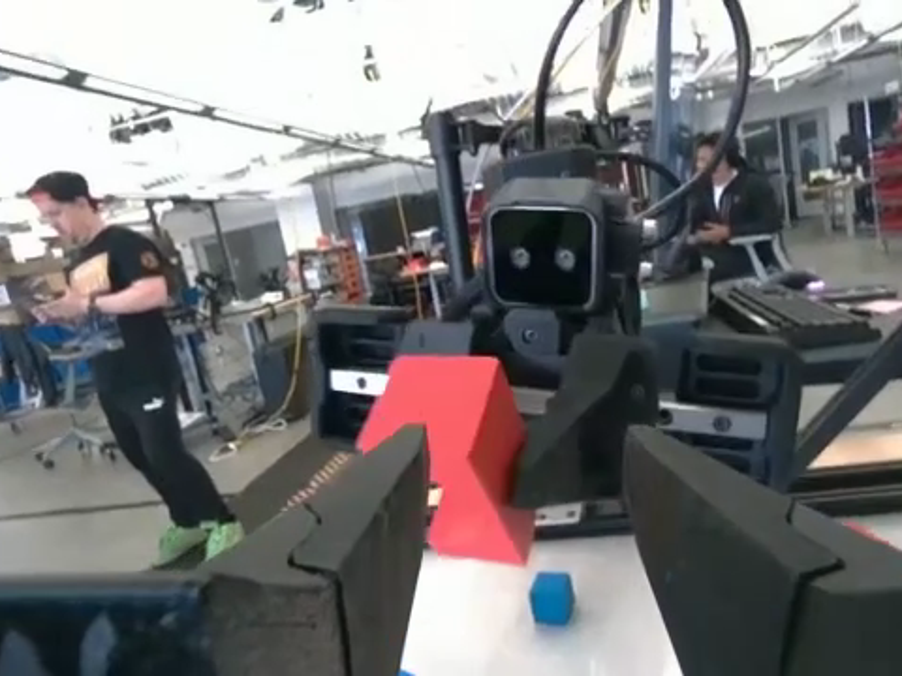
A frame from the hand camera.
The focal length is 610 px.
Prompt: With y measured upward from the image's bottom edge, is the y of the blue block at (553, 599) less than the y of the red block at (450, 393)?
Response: Yes.

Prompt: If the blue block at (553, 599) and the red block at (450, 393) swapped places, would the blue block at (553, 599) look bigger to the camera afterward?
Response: Yes.

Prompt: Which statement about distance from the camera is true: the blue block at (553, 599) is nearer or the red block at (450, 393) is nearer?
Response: The red block is nearer.

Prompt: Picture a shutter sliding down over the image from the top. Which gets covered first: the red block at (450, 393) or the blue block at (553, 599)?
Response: The red block.

